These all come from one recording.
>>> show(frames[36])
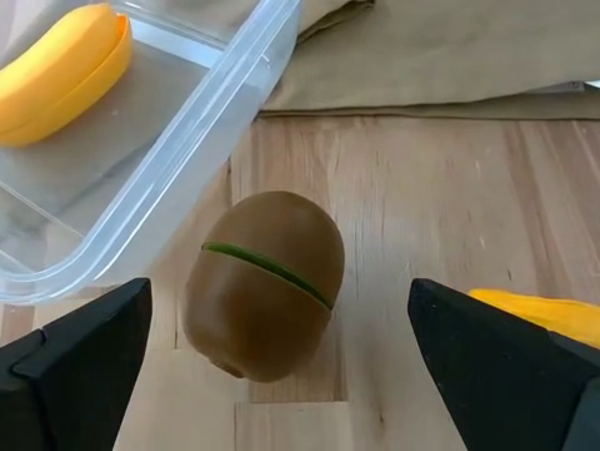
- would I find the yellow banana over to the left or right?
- left
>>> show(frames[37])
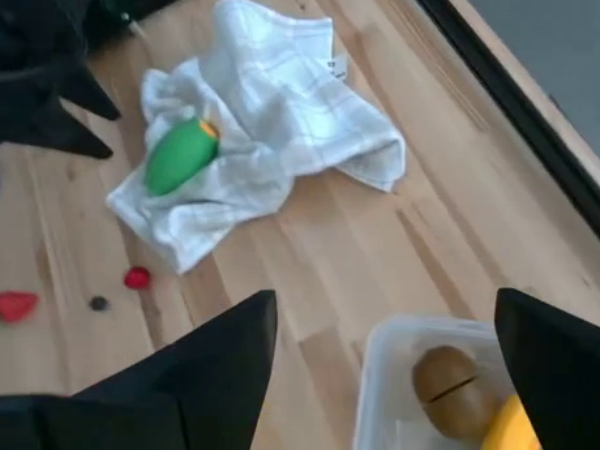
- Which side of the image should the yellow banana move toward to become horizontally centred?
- left
